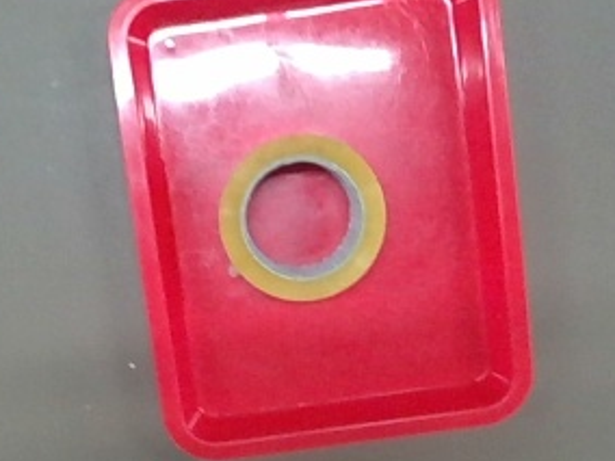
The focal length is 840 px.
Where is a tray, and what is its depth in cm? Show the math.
Location: (462, 353)
Opposite edges: (136, 229), (514, 178)
Apparent size = √((514 - 136)² + (229 - 178)²) = 381 px
Actual size ≈ 26.5 cm
Distance from the camera = focal length × actual size / apparent size = 840 × 26.5 / 381 = 58.4 cm
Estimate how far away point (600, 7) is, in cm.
59.4
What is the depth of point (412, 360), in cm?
62.2
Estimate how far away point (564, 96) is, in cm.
60.1
